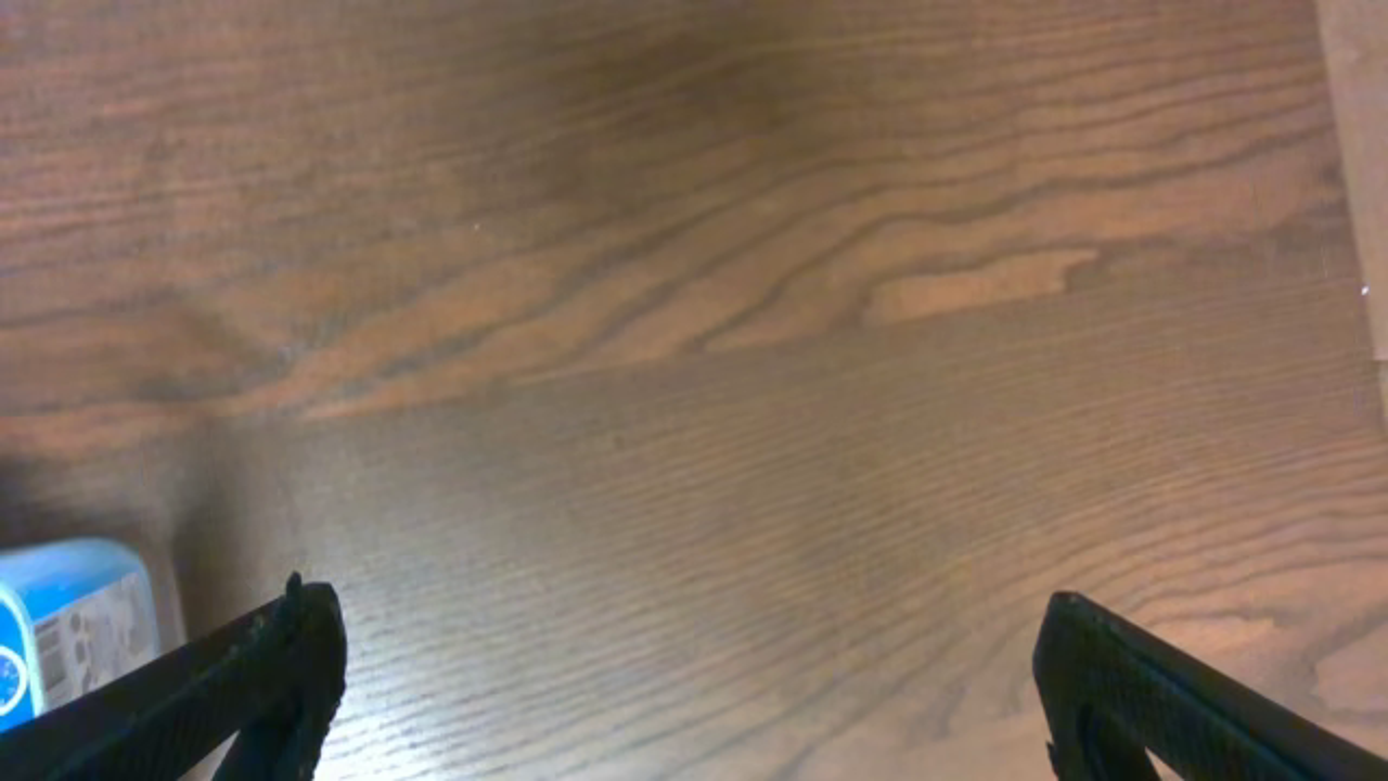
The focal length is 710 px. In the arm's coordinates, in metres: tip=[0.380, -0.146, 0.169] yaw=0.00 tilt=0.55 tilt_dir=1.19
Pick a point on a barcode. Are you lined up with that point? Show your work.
Barcode: at (50, 630)
Where the gripper would land: (584, 513)
Offset right in the picture ≈ -0.148 m
Offset up in the picture ≈ -0.025 m
Picture right, in the arm's axes = (cos(yaw), sin(yaw)) = (cos(0.00), sin(0.00)) = (1.000, 0.000)
Picture up, in the arm's axes = (-sin(yaw), cos(yaw)) = (0.000, 1.000)
Move = offset right · picture right + offset up · picture up = -0.148 · (1.000, 0.000) + (-0.025) · (0.000, 1.000) = (-0.148, -0.025) m
Target = tip + move = (0.380, -0.146) + (-0.148, -0.025) = (0.232, -0.171) m
Distance to move = √((-0.148)² + (-0.025)²) = 0.150 m
Lined up (within 0.02 m)? 0.150 ≥ 0.02, so no
